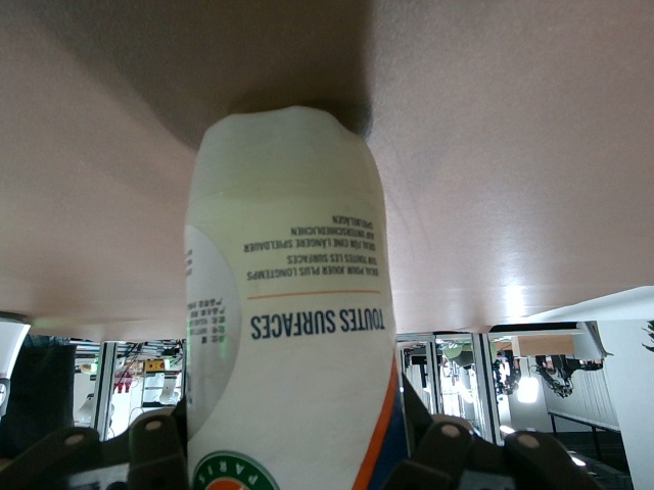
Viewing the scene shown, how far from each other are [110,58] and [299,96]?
0.057 meters

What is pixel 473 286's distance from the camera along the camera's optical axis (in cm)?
48.9

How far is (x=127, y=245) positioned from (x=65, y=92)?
178mm

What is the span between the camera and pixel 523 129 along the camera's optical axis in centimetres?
15.5

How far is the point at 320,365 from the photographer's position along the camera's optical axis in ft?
0.364

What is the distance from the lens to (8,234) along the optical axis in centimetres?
25.9

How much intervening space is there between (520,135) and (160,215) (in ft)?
0.637

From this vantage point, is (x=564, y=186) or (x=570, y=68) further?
(x=564, y=186)

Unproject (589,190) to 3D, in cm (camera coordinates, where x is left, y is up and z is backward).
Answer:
(-14.1, 3.2, -21.4)

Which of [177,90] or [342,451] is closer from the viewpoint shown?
[342,451]

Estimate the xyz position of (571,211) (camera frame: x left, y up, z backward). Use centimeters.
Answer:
(-15.2, 2.4, -24.7)

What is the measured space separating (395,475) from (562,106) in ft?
0.442

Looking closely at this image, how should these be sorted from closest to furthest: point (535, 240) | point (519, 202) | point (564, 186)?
point (564, 186), point (519, 202), point (535, 240)

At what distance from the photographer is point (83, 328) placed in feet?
2.753

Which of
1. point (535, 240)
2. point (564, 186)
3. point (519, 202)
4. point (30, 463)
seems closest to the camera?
point (30, 463)

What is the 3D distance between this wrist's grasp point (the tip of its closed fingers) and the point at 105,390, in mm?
1475

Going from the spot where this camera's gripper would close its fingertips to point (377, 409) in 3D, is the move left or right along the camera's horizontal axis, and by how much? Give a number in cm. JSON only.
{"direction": "right", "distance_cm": 2.4}

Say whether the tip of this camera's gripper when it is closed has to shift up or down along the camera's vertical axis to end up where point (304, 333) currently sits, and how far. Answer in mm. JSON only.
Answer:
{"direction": "up", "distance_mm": 39}

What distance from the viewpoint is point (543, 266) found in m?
0.394

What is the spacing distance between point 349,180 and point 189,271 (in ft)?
0.195

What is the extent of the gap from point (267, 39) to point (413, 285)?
1.280ft

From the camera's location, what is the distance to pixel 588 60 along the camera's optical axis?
0.393ft

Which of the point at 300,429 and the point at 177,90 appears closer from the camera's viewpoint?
the point at 300,429

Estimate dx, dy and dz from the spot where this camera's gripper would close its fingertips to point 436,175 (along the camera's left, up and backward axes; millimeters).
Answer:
(-62, 98, -28)

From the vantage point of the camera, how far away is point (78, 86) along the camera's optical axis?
125 millimetres

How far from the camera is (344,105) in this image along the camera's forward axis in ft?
0.454

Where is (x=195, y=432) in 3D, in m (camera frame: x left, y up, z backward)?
(0.039, -0.053, -0.113)
